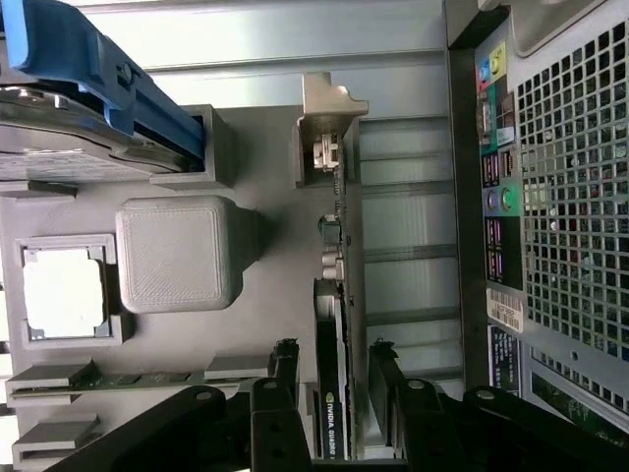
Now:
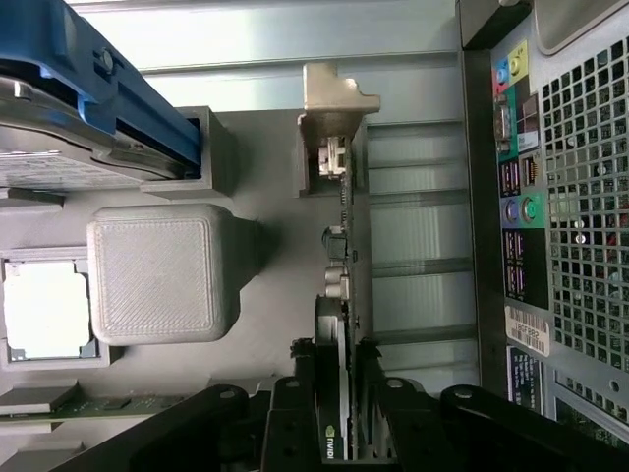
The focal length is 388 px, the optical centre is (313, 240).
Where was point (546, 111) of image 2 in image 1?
[521, 109]
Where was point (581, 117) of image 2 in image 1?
[549, 115]
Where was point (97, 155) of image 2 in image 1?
[115, 152]
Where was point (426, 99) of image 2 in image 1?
[414, 96]
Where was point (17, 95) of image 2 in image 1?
[56, 106]
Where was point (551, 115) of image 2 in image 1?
[525, 112]
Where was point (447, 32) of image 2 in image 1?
[435, 32]
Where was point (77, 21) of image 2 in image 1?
[104, 42]
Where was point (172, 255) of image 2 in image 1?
[187, 238]
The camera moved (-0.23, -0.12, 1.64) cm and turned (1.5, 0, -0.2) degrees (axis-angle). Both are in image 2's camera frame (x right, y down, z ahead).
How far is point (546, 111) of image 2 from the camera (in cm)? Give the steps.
In image 1: (521, 109)
Lens distortion: small
Without the rotation = (521, 109) rotated by (-1.5, 0, 0.2) degrees = (520, 121)
Disparity in x = 520 - 546 = -26 px
Pixels from centre = 520 - 313 = 207 px
Depth = (focal length · move right - pixels from centre · move ahead) / disparity = (388 · (-0.23) - 207 · 1.64) / (-26) = (-89.24 - 339.48) / (-26) = -428.72 / (-26) = 16.5 cm
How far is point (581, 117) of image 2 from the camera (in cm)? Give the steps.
In image 1: (549, 115)
Lens distortion: small
Without the rotation = (549, 115) rotated by (-1.5, 0, 0.2) degrees = (548, 127)
Disparity in x = 548 - 581 = -33 px
Pixels from centre = 548 - 313 = 235 px
Depth = (focal length · move right - pixels from centre · move ahead) / disparity = (388 · (-0.23) - 235 · 1.64) / (-33) = (-89.24 - 385.4) / (-33) = -474.64 / (-33) = 14.4 cm
